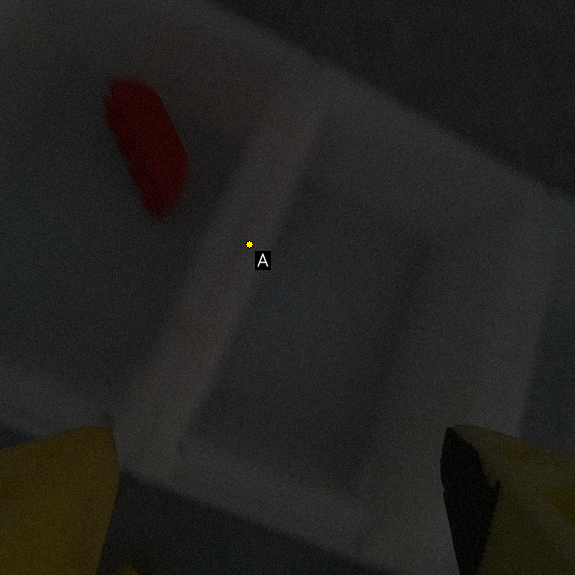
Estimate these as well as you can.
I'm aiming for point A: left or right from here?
left
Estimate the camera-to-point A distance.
186 mm
